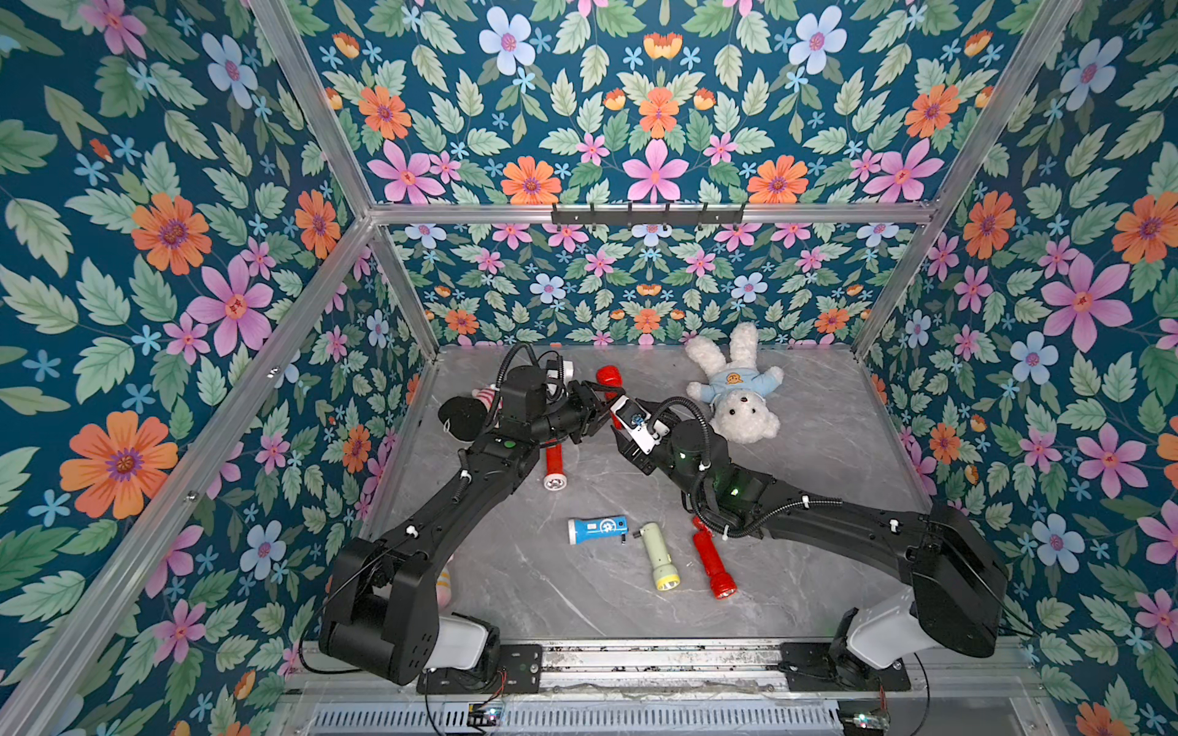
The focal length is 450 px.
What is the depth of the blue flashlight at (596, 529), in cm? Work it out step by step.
Real size ≈ 12.0 cm
Opposite edges: (566, 529), (627, 529)
Apparent size = 627 − 566 = 61 px
Depth = focal length × real size / apparent size = 450 × 12.0 / 61 = 88.5 cm
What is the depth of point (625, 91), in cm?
78.2
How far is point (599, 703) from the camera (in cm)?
72.2
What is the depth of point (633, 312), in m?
1.18
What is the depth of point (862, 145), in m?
0.86
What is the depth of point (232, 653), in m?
0.65
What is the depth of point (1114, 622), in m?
0.63
